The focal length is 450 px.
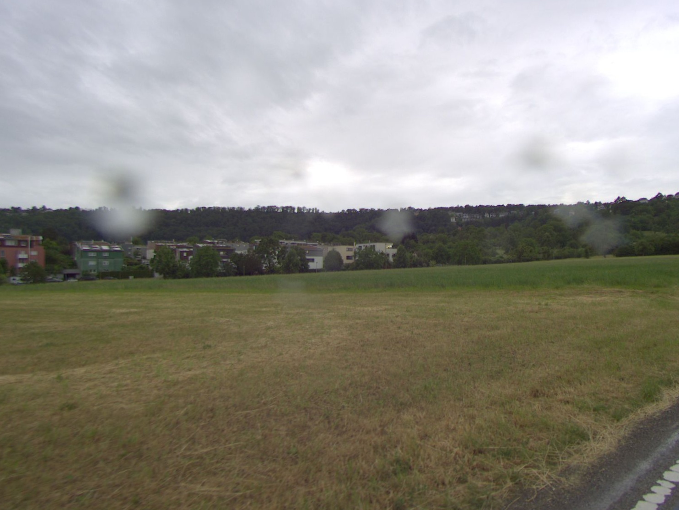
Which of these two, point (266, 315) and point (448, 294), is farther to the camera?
point (448, 294)

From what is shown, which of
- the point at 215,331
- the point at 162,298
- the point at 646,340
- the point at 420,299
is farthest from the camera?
the point at 162,298

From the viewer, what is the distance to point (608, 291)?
1602cm

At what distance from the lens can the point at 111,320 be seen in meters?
12.2

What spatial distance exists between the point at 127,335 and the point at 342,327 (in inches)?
170

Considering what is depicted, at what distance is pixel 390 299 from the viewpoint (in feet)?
52.4

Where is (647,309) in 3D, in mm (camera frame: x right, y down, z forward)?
(7515, 1293, 10917)

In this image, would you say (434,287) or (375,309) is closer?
(375,309)

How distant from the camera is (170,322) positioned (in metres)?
11.2

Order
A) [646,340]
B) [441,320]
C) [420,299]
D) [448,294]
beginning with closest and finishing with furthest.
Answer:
[646,340], [441,320], [420,299], [448,294]

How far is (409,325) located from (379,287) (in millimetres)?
12167

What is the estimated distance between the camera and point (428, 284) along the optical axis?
21.5 metres

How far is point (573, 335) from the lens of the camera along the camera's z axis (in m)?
8.02

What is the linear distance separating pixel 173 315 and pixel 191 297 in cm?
720

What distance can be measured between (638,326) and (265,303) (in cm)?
1099

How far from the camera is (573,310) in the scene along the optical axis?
432 inches

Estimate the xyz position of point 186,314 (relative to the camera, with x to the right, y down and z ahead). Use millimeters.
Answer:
(-4361, 1632, 13061)

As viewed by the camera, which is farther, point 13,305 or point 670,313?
point 13,305

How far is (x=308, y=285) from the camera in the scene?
24.5 metres

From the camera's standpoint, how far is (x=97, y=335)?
9.25m

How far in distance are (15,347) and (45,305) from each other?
11.4m

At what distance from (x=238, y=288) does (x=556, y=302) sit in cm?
1648

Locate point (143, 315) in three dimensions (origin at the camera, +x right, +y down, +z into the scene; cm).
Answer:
(-562, 167, 1316)
